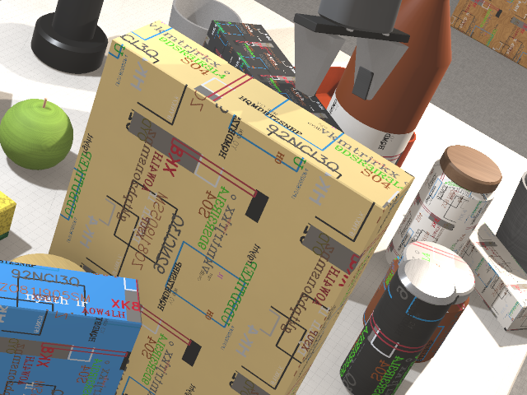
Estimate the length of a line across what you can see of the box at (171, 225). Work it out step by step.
True span ≈ 20.7 cm
Edges: (72, 171), (336, 317)
Span in the image = √((336 - 72)² + (317 - 171)²) = 302 px
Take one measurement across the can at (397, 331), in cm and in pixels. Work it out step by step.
True span ≈ 5.2 cm
Edges: (371, 316), (424, 347)
Span in the image = √((424 - 371)² + (347 - 316)²) = 61 px
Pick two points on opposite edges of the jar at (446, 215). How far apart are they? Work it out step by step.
True span ≈ 6.6 cm
Edges: (415, 197), (473, 230)
Span in the image = √((473 - 415)² + (230 - 197)²) = 67 px
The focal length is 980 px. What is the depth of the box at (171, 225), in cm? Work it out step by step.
Depth = focal length · true span / span in the image = 980 · 20.7 / 302 = 67.2 cm
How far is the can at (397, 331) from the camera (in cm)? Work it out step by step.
Depth = focal length · true span / span in the image = 980 · 5.2 / 61 = 83.5 cm
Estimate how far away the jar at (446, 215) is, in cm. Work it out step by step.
Depth = focal length · true span / span in the image = 980 · 6.6 / 67 = 96.5 cm
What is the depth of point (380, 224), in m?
0.59
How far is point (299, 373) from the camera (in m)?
0.67
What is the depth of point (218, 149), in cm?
60.8
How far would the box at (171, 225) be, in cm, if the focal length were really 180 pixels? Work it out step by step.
Depth = focal length · true span / span in the image = 180 · 20.7 / 302 = 12.3 cm
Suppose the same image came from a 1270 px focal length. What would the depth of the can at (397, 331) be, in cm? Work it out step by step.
Depth = focal length · true span / span in the image = 1270 · 5.2 / 61 = 108.3 cm
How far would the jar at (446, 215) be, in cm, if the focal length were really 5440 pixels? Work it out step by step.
Depth = focal length · true span / span in the image = 5440 · 6.6 / 67 = 535.9 cm
